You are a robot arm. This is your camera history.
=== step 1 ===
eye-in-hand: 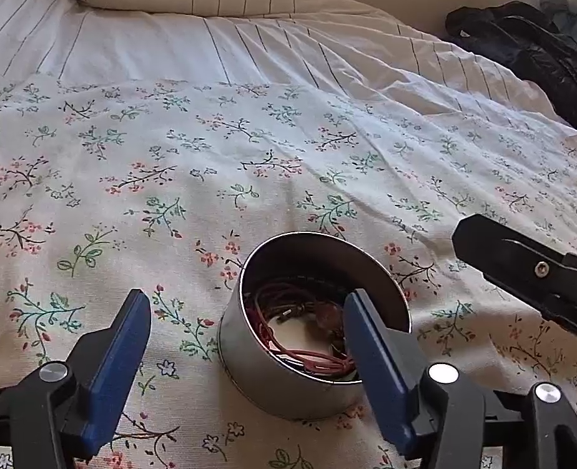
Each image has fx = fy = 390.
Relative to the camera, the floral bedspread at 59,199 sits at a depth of 24.3 centimeters.
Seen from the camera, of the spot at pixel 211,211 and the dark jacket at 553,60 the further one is the dark jacket at 553,60.
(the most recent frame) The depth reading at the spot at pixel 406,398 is 7.8 centimeters.
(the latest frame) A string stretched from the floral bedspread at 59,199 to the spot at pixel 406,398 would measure 26.0 centimeters.
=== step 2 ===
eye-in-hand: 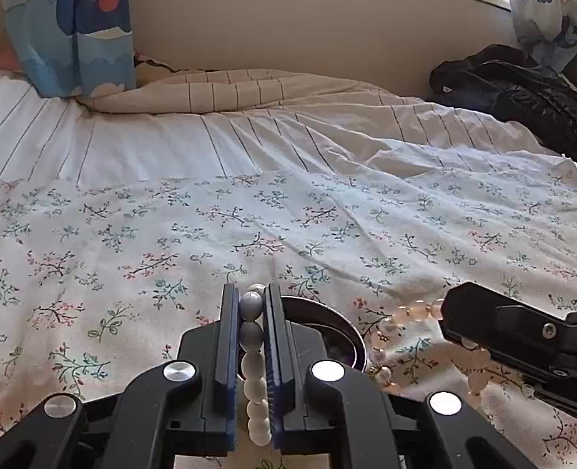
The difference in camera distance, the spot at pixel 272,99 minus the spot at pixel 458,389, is 61.6 centimeters.
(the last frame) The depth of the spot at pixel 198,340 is 9.5 centimeters.
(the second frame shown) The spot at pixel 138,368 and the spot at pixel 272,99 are 74.7 centimeters apart.
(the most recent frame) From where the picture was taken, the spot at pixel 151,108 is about 80.6 centimeters away.
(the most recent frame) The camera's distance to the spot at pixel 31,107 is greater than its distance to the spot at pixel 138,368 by 37.5 centimeters.
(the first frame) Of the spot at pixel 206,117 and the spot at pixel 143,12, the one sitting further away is the spot at pixel 143,12.
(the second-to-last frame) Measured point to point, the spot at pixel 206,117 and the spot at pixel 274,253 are 24.2 centimeters apart.
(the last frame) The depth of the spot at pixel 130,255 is 37.3 centimeters.
